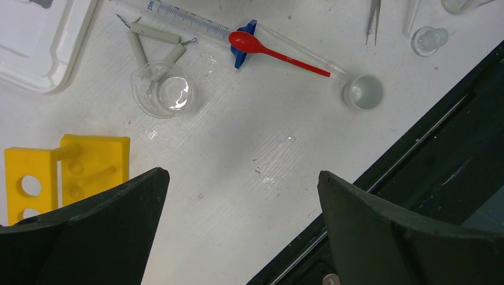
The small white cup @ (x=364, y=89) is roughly 4.8 centimetres across.
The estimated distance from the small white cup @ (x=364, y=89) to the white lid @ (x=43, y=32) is 39.5 centimetres.
